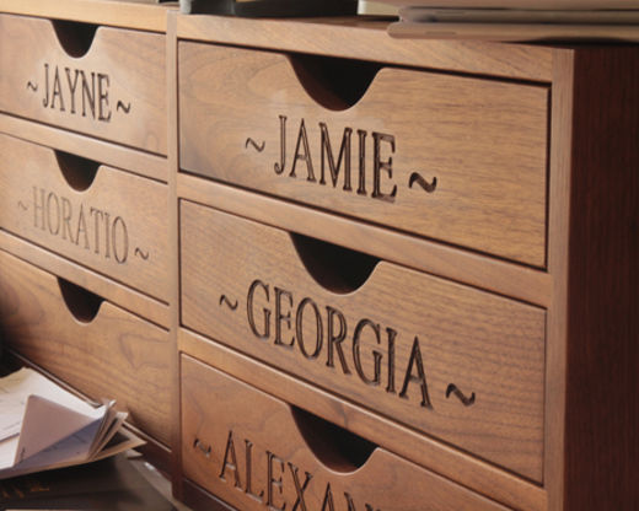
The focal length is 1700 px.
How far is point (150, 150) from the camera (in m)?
1.51
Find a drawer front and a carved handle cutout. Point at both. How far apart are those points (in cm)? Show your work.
Drawer front: pixel (375, 146), depth ≈ 122.0 cm
Carved handle cutout: pixel (333, 79), depth ≈ 134.6 cm
Difference across the image ≈ 6.8 cm
Depth difference = 134.6 - 122.0 = 12.6 cm
Distance = √(difference across the image² + depth difference²) = √(6.8² + 12.6²) = 14.3 cm
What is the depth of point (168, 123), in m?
1.45
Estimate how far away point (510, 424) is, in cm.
114.8
